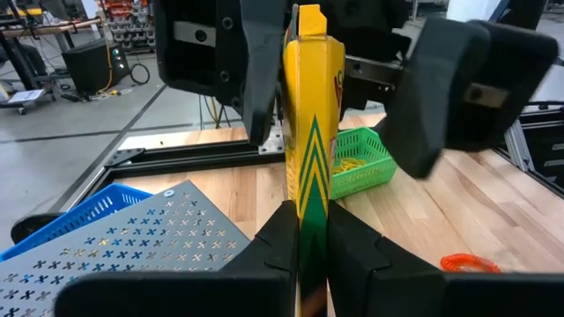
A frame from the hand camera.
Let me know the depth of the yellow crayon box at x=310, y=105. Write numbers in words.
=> eight centimetres
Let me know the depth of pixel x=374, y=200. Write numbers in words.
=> forty-four centimetres
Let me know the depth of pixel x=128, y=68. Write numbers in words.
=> four hundred thirty-eight centimetres
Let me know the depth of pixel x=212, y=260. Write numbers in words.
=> nineteen centimetres
